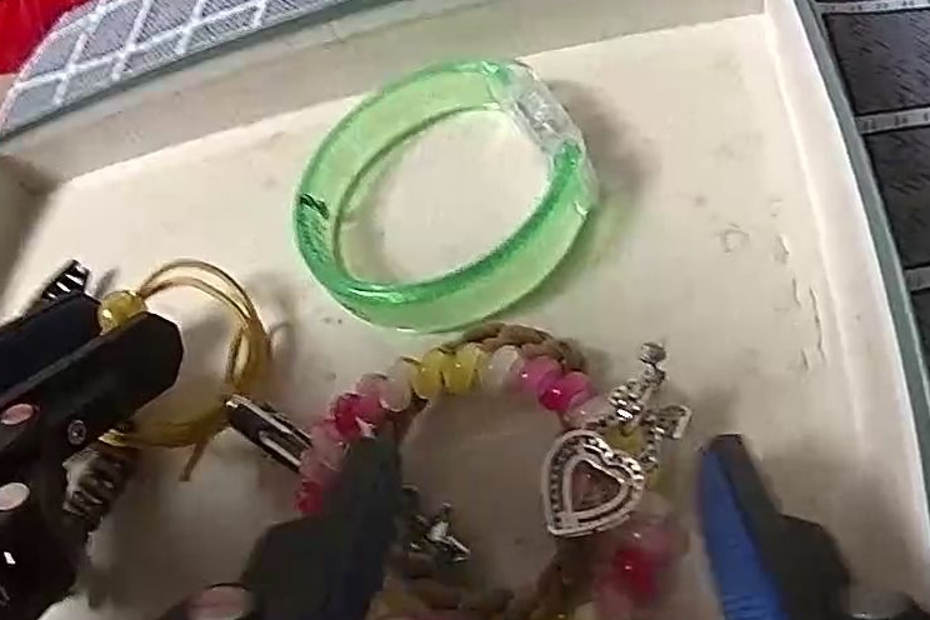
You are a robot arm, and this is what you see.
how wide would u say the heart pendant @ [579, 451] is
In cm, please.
1.8
